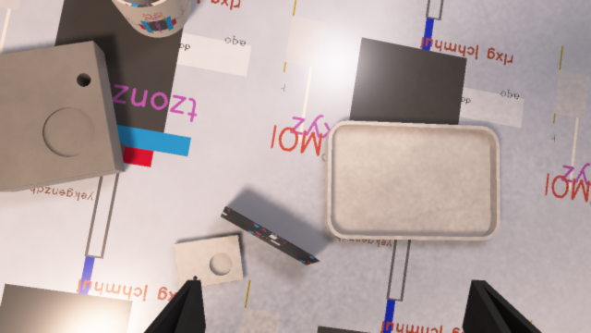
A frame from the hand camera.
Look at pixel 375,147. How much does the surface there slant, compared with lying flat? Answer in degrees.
0 deg
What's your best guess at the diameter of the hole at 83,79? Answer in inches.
0.5 in
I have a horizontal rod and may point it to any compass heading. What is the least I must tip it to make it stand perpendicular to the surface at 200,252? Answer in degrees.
90 deg
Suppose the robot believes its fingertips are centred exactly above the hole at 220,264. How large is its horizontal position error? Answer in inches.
2.2 in
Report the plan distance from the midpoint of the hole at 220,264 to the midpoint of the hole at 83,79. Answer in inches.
8.3 in
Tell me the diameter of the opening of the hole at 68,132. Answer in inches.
1.8 in
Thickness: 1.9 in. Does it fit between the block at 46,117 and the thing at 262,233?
Yes
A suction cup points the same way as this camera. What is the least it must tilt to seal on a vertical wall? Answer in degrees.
82 deg
